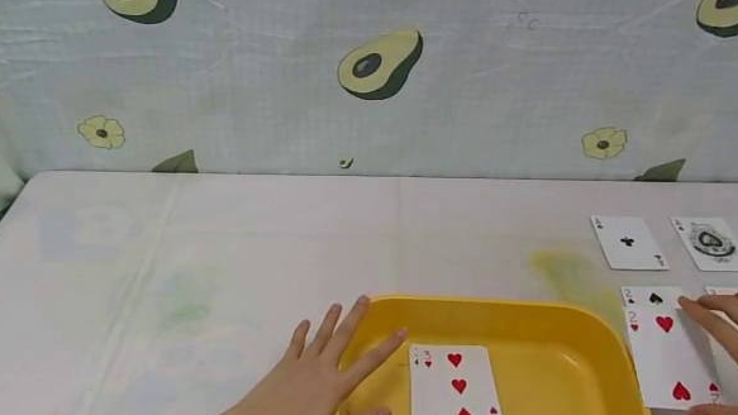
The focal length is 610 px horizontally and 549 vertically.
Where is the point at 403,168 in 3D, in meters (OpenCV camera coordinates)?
(0.044, -0.055, 0.770)

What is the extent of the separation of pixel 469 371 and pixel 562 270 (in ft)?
0.58

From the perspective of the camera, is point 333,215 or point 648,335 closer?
point 648,335

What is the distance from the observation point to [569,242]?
2.307ft

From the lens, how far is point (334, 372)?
1.605ft

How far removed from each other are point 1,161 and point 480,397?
0.60 metres

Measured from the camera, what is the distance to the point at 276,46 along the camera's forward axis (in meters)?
0.63

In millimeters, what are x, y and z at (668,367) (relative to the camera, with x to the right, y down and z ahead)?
(240, 142, 509)

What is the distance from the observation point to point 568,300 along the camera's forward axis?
2.096ft

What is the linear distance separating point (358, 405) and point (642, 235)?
1.292 feet

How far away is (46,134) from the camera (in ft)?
2.34

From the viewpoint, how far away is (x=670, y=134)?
739mm

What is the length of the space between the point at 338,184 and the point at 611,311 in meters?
0.35

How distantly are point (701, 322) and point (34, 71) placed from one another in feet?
2.28

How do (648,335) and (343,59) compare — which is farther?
(343,59)

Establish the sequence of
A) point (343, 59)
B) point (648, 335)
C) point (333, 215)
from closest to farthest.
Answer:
point (648, 335) < point (343, 59) < point (333, 215)

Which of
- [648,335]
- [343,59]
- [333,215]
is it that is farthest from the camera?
[333,215]

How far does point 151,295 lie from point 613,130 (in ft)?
1.86

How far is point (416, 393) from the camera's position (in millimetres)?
552

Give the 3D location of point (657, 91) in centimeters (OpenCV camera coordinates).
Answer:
(32.9, -14.8, 69.8)

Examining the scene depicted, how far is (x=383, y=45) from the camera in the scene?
648 mm

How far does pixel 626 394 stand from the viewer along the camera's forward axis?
0.57 m
